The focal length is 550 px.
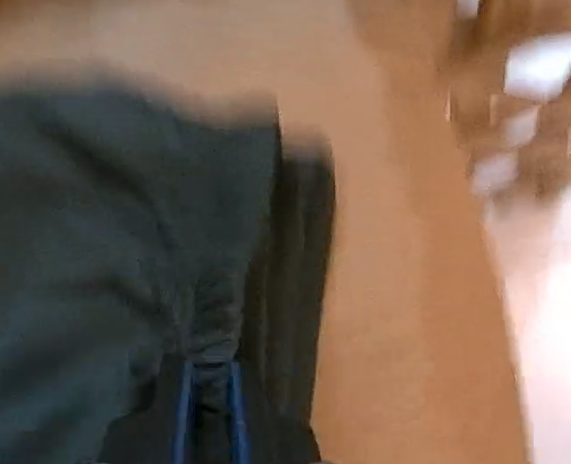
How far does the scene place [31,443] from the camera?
14.5 centimetres

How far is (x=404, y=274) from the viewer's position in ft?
0.58

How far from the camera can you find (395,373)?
0.548 feet

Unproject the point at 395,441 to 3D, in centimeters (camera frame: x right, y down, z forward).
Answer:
(3.6, 6.6, 16.1)

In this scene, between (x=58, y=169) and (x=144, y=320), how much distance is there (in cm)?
6.1

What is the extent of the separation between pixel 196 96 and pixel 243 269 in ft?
0.27

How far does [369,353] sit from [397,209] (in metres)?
0.05

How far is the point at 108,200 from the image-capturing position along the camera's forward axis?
0.17 metres

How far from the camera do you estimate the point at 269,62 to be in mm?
201

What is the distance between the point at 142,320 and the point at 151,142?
0.185 feet

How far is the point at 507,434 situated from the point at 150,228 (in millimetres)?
133

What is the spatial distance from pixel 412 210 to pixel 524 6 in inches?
5.58

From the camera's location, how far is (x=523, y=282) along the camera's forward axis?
62.3 centimetres

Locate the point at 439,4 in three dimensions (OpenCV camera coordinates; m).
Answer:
(0.070, -0.098, 0.216)

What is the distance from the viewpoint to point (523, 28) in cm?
26.0

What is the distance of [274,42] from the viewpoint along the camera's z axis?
0.20 m

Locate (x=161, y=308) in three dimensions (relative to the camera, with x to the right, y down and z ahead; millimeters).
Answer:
(-36, 22, 153)

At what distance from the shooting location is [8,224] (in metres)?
0.17
